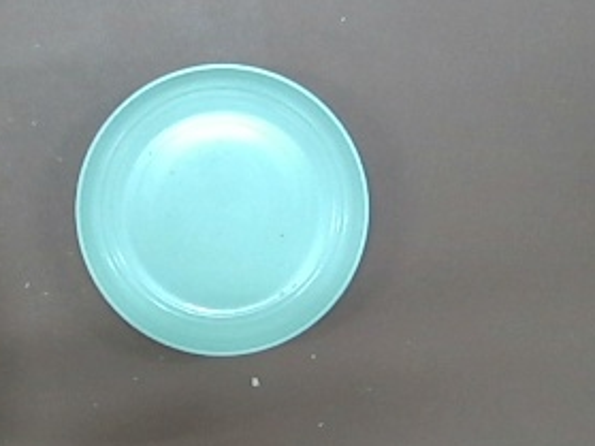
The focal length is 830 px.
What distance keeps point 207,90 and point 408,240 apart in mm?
178

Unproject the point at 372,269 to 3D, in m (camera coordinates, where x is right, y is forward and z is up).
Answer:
(0.052, 0.602, -0.034)

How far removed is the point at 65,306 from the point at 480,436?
32.0cm

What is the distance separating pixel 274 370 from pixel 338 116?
0.615ft

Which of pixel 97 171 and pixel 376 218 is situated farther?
pixel 376 218

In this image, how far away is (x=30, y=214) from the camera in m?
0.569

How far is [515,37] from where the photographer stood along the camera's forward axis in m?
0.596

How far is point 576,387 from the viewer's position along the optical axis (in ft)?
2.062

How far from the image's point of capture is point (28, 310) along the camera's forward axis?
575mm

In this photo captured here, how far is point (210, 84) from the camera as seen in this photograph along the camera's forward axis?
1.825 ft

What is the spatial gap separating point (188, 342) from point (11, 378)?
0.440 ft

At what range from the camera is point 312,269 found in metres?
0.584

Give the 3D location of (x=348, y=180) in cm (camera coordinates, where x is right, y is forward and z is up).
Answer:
(3.3, 57.4, 2.9)

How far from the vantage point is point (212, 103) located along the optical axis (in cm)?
56.3

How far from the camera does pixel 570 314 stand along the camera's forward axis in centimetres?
62.2

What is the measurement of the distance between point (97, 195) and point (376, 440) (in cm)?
27.1

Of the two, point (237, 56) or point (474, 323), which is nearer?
point (237, 56)

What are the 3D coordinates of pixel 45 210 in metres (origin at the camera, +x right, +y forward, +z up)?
(-0.178, 0.570, 0.009)

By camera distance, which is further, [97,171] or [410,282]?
[410,282]

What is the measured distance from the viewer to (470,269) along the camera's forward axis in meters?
0.610

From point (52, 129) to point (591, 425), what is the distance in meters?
0.449
